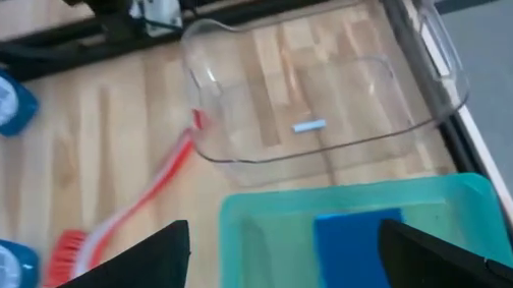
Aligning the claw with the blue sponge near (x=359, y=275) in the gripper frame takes 5.6 centimetres to the right and 8.4 centimetres down.
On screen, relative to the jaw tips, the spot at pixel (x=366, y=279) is lower.
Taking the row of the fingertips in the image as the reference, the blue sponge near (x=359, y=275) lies below it.
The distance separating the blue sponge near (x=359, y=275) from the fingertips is 13.6 centimetres.
